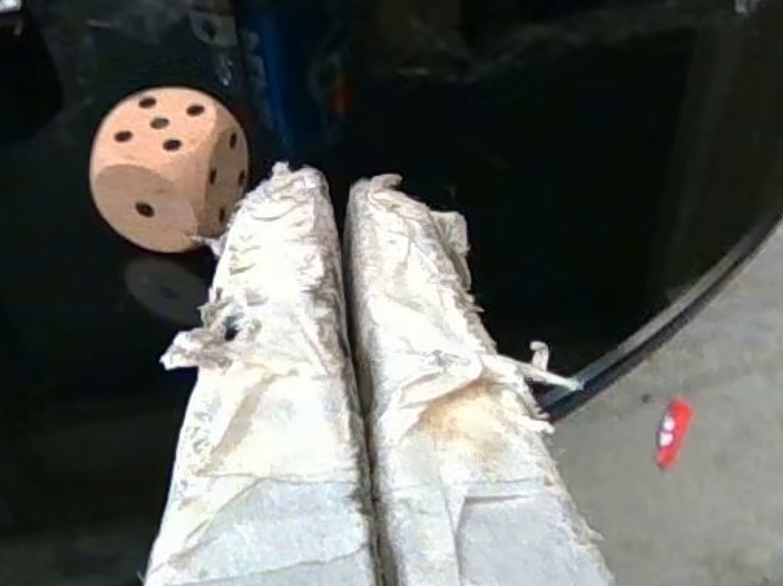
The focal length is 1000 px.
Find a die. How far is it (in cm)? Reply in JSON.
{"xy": [170, 167], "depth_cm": 38.7}
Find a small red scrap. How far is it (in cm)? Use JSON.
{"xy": [671, 432], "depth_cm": 82.0}
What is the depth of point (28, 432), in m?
0.37
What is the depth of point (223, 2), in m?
0.55
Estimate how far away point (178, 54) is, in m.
0.52
